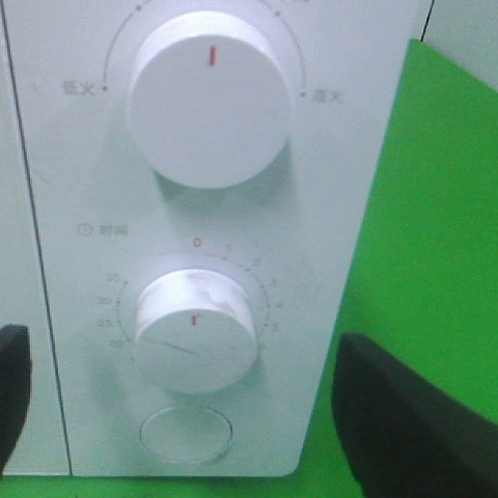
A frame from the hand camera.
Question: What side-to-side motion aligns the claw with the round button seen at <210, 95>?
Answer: 5 mm right.

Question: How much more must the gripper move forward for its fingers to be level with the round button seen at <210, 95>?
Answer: 14 mm.

